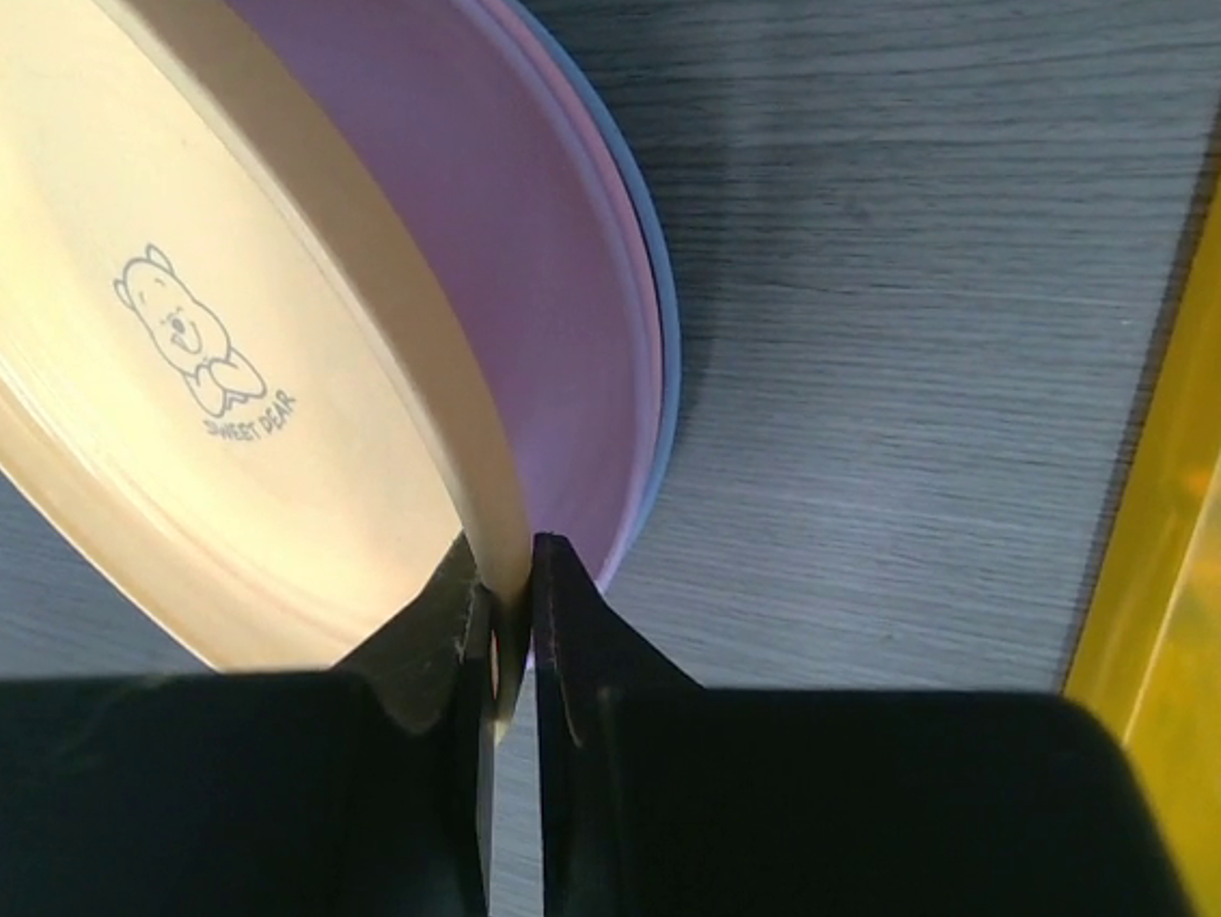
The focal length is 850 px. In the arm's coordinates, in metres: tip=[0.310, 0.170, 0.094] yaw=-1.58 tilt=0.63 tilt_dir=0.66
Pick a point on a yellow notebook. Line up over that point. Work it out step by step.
Yellow notebook: pixel (1146, 667)
Spot straight below the gripper: (649, 408)
Error right in the picture ~ 0.114 m
Error up in the picture ~ -0.034 m
Picture right, in the arm's axes = (cos(yaw), sin(yaw)) = (cos(-1.58), sin(-1.58)) = (-0.009, -1.000)
Picture up, in the arm's axes = (-sin(yaw), cos(yaw)) = (1.000, -0.009)
Move = error right * picture right + error up * picture up = 0.114 * (-0.009, -1.000) + (-0.034) * (1.000, -0.009) = (-0.035, -0.114) m
Target = tip + move = (0.310, 0.170) + (-0.035, -0.114) = (0.275, 0.056) m
Length of the move = sqrt((-0.035)**2 + (-0.114)**2) = 0.119 m
Lined up already (within 0.02 m)? 0.119 >= 0.02, so no
